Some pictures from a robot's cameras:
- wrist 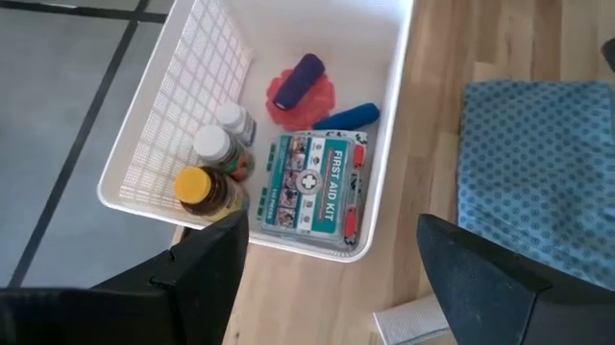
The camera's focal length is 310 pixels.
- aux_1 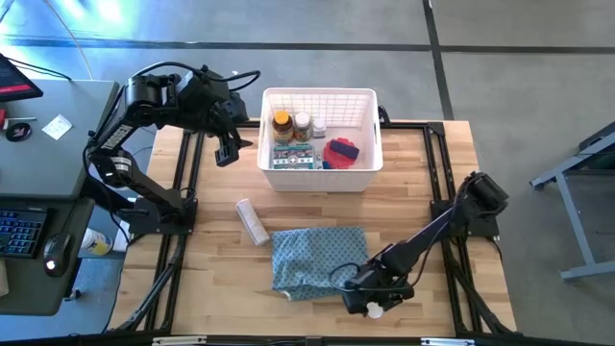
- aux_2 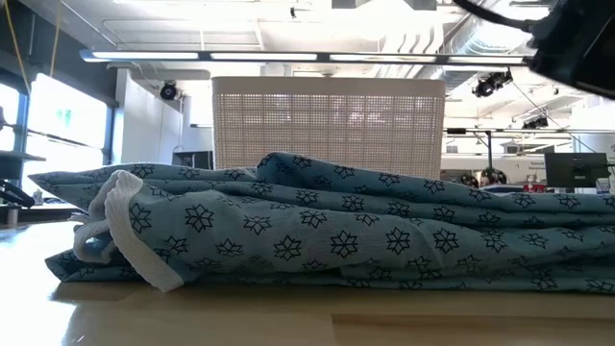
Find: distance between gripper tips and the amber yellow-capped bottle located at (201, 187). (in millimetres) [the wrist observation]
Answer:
The gap is 333 mm.
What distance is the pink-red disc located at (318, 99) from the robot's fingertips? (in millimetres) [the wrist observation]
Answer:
Close to 450 mm.
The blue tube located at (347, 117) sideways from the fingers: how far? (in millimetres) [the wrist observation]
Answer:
My estimate is 50 mm to the right.
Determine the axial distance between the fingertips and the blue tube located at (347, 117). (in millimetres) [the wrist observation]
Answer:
Roughly 415 mm.
